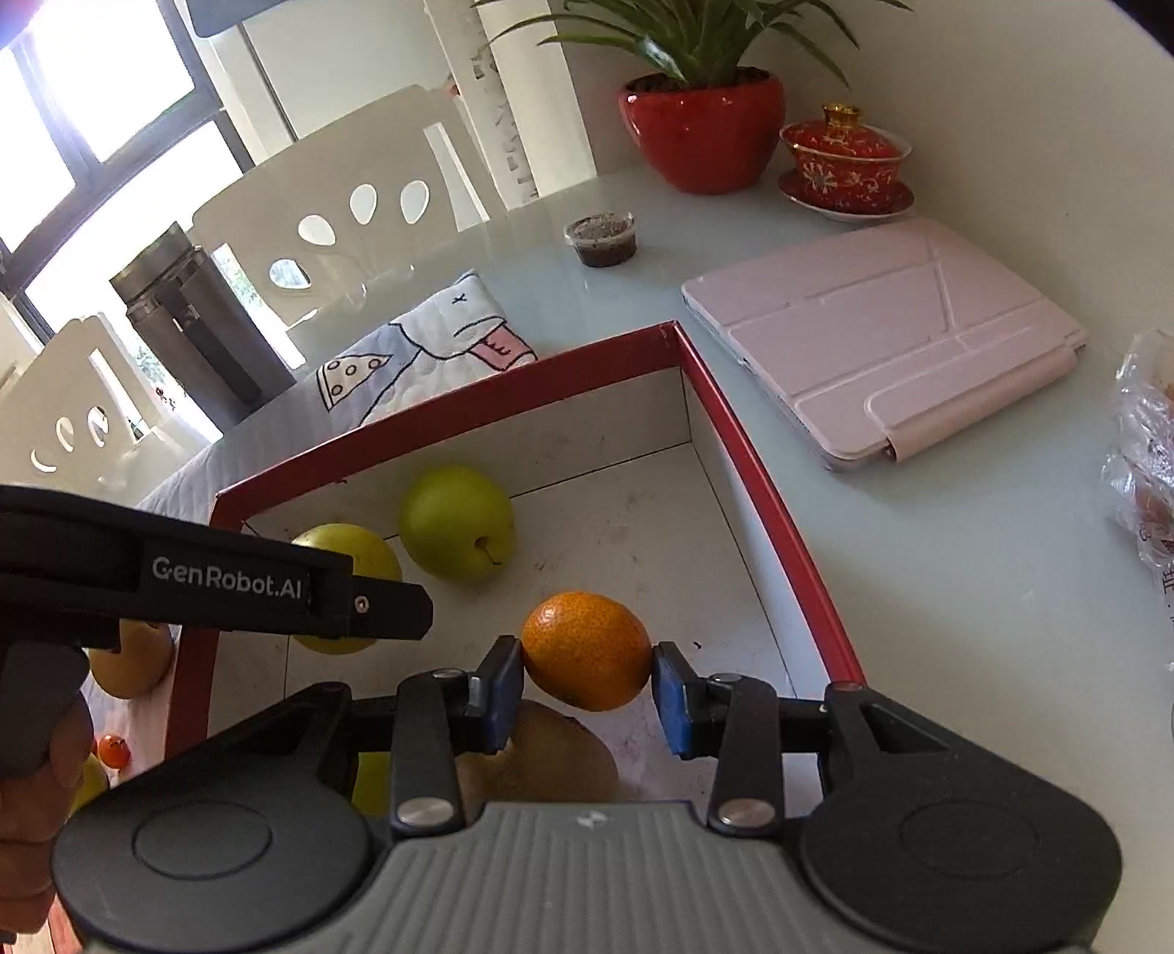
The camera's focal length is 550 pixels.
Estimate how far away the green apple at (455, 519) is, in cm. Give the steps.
Actual size ≈ 4.6 cm
Edges: (448, 465), (463, 581)
Size in the image = √((463 − 448)² + (581 − 465)²) = 117 px
Depth = focal length × actual size / size in the image = 550 × 4.6 / 117 = 21.6 cm
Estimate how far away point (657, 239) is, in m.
0.408
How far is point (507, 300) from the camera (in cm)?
39.9
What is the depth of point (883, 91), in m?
0.309
